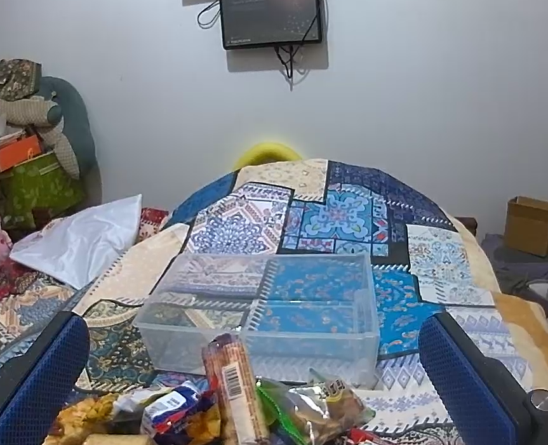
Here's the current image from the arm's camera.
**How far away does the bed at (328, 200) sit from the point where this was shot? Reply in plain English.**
The bed at (328, 200) sits 30.3 inches from the camera.

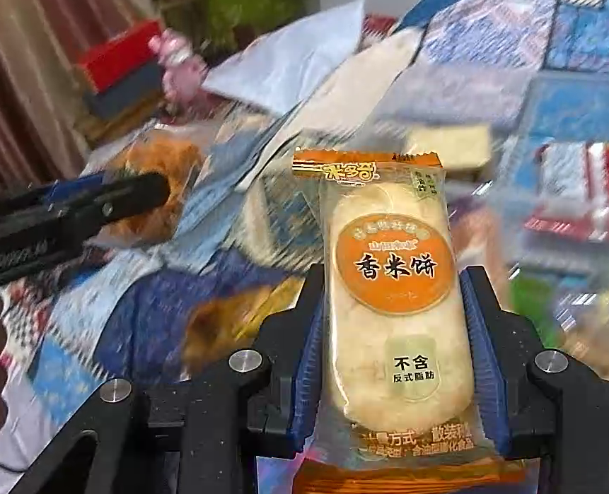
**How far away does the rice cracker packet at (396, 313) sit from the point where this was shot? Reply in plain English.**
The rice cracker packet at (396, 313) sits 4.0 inches from the camera.

